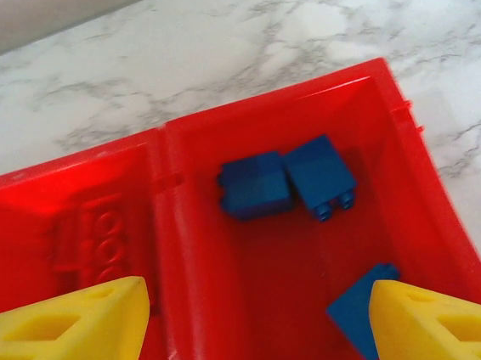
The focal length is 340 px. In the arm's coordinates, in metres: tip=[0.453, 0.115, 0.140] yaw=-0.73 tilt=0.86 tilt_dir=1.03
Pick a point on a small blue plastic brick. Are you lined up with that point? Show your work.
Small blue plastic brick: at (348, 311)
Going straight down, the gripper lands at: (302, 305)
Error right in the image ≈ 0.026 m
Error up in the image ≈ -0.004 m
Image right, in the arm's axes = (cos(yaw), sin(yaw)) = (cos(-0.73), sin(-0.73)) = (0.745, -0.667)
Image up, in the arm's axes = (-sin(yaw), cos(yaw)) = (0.667, 0.745)
Move = error right · image right + error up · image up = 0.026 · (0.745, -0.667) + (-0.004) · (0.667, 0.745) = (0.017, -0.020) m
Goal = tip + move = (0.453, 0.115) + (0.017, -0.020) = (0.470, 0.095) m
Distance to move = √(0.017² + (-0.020)²) = 0.026 m
Lined up (within 0.02 m)? 0.026 ≥ 0.02, so no
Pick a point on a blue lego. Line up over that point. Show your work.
Blue lego: at (324, 182)
Going straight down, the gripper lands at: (302, 305)
Error right in the image ≈ 0.019 m
Error up in the image ≈ 0.066 m
Image right, in the arm's axes = (cos(yaw), sin(yaw)) = (cos(-0.73), sin(-0.73)) = (0.745, -0.667)
Image up, in the arm's axes = (-sin(yaw), cos(yaw)) = (0.667, 0.745)
Move = error right · image right + error up · image up = 0.019 · (0.745, -0.667) + 0.066 · (0.667, 0.745) = (0.058, 0.036) m
Goal = tip + move = (0.453, 0.115) + (0.058, 0.036) = (0.511, 0.151) m
Distance to move = √(0.058² + 0.036²) = 0.068 m
Already lined up (within 0.02 m)? 0.068 ≥ 0.02, so no
